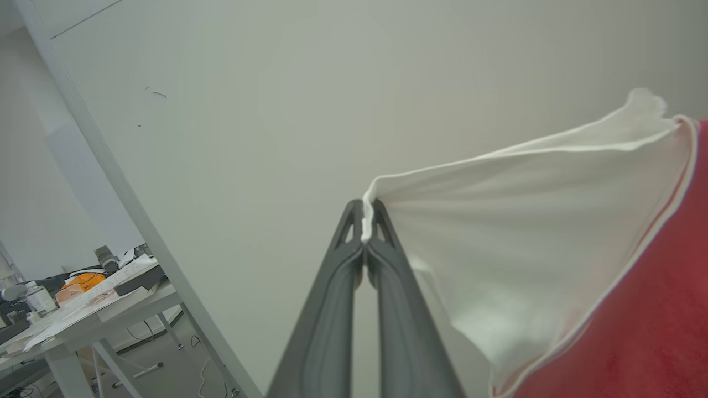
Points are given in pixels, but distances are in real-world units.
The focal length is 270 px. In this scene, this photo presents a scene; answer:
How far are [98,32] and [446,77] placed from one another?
0.49m

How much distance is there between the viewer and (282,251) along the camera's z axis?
46.3cm

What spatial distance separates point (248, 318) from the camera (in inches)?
19.38

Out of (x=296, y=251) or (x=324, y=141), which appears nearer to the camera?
(x=324, y=141)

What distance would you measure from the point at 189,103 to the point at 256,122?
0.10m

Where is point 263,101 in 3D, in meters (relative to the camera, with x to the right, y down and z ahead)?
(-0.134, -0.133, 0.404)

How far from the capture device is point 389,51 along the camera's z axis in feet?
1.29

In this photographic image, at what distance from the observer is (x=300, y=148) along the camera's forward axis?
16.35 inches

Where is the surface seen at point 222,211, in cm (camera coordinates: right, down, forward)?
(-21.1, 3.6, 43.4)

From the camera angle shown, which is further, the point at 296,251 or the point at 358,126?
the point at 296,251

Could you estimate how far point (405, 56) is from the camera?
397mm

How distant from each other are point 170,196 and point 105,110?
5.78 inches

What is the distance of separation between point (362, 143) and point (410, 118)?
0.09m

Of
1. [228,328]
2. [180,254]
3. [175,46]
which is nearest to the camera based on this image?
[175,46]

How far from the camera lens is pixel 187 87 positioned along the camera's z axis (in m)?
0.38

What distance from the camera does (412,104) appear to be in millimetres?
412

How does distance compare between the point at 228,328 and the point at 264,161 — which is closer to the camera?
the point at 264,161

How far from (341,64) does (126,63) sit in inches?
11.66

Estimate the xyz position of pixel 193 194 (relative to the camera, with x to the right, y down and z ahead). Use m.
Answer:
(-0.251, 0.007, 0.423)

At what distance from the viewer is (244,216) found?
0.44 m

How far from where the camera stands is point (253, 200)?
43.3 centimetres

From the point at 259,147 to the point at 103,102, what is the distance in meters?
0.22

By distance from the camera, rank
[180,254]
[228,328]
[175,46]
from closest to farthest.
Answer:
[175,46] < [180,254] < [228,328]
